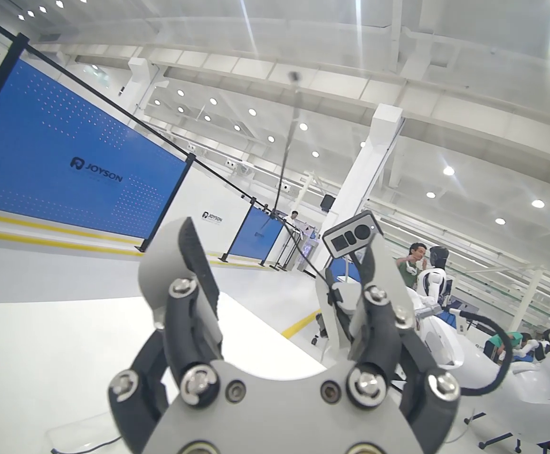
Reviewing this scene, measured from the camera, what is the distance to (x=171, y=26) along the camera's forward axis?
176.61 inches

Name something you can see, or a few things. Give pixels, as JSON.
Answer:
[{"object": "zip tie", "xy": [288, 142]}]

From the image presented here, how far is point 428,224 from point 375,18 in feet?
14.078

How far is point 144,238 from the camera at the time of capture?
94.35 inches

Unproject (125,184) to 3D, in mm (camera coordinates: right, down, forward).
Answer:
(-1312, -372, 2004)

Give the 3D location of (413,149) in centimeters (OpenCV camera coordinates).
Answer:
(282.4, -158.1, 448.0)

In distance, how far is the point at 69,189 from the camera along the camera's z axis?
168.4cm

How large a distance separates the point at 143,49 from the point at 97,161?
5.225 meters

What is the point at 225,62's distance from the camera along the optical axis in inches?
188.56

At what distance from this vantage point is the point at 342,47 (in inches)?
152.50

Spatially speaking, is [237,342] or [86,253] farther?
[86,253]

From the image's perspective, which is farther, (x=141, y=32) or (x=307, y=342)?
(x=141, y=32)

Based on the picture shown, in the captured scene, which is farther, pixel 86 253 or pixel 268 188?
pixel 268 188

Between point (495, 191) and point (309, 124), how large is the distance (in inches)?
158.09

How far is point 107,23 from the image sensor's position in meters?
4.647

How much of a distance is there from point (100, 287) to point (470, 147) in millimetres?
5706

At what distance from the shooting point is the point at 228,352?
48.6 centimetres

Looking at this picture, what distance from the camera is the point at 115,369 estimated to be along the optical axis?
31.8cm
